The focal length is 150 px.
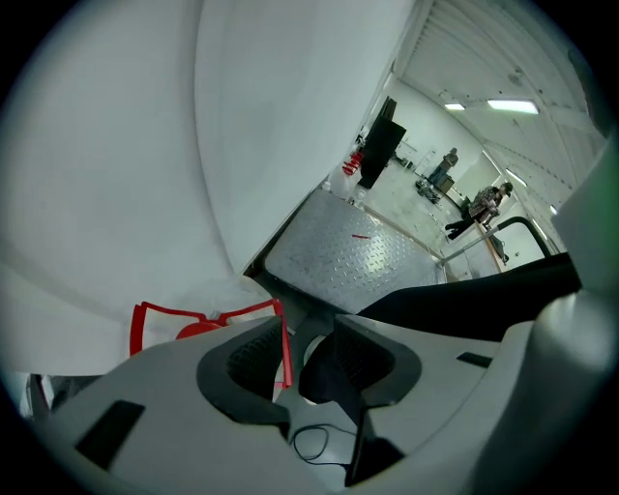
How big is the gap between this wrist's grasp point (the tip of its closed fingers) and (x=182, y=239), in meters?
0.269

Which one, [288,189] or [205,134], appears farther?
[288,189]

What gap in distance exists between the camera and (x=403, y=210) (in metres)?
2.206

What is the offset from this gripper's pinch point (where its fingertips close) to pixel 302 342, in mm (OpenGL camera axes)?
(-35, -341, -428)

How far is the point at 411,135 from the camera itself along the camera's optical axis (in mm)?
3587

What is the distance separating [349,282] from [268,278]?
1.133ft

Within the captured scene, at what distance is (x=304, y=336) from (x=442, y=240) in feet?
9.854

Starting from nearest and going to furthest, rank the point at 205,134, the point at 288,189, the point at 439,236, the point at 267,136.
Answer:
the point at 205,134 → the point at 267,136 → the point at 288,189 → the point at 439,236

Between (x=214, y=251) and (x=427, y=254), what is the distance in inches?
46.94

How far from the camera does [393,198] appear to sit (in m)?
2.320

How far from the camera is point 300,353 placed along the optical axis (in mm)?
514

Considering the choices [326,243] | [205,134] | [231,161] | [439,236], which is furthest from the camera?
[439,236]

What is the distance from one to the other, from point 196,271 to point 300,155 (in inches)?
19.07

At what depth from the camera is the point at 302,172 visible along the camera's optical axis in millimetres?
589

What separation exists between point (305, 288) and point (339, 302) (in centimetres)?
14.3

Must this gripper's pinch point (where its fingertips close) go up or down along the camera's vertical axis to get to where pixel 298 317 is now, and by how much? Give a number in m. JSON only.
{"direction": "down", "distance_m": 0.245}

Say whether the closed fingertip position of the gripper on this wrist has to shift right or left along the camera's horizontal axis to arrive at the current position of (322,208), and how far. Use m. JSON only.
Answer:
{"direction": "right", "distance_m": 0.067}

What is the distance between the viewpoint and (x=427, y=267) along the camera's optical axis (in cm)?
79.1

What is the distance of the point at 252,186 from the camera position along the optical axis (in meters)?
0.336

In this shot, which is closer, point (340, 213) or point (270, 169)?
point (270, 169)

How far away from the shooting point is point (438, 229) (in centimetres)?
234.2

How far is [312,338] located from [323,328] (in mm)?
65

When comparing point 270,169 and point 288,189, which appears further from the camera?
point 288,189

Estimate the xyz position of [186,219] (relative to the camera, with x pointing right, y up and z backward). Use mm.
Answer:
(-212, 47, -207)

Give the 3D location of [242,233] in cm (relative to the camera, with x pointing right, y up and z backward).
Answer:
(-19.2, 3.9, -40.0)

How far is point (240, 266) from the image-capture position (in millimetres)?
487

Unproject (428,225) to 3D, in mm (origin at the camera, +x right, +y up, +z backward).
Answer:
(2229, 397, -2250)
